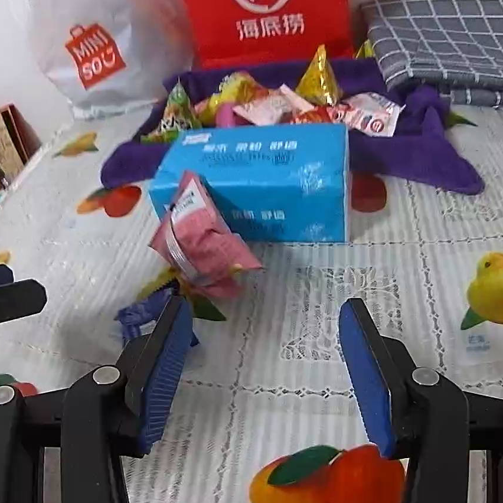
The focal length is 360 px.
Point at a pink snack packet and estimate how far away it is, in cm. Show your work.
Location: (194, 238)
Endpoints: (176, 268), (223, 219)
Apparent size = √((223 - 176)² + (268 - 219)²) = 68 px
Real size ≈ 4.6 cm
Depth = focal length × real size / apparent size = 360 × 4.6 / 68 = 24.4 cm
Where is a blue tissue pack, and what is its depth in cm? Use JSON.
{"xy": [280, 182], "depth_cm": 25.5}
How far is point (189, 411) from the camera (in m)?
0.197
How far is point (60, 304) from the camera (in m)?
0.274
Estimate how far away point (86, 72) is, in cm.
49.5
